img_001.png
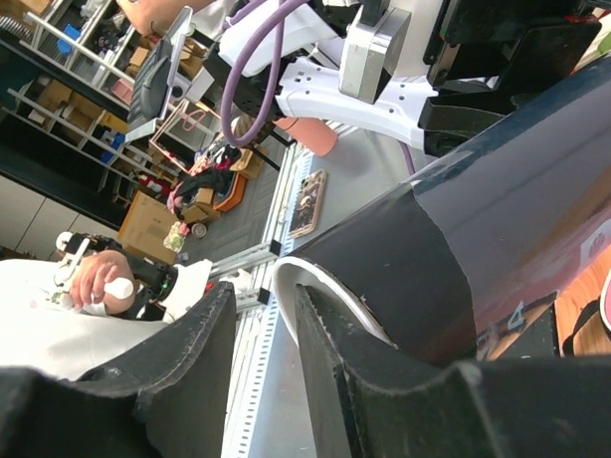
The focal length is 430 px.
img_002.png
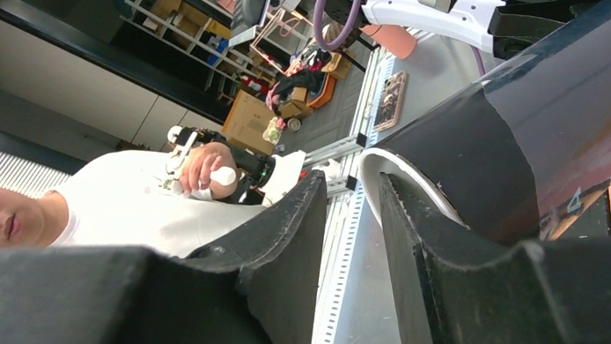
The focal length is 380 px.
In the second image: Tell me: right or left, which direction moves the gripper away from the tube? left
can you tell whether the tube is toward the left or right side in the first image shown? right
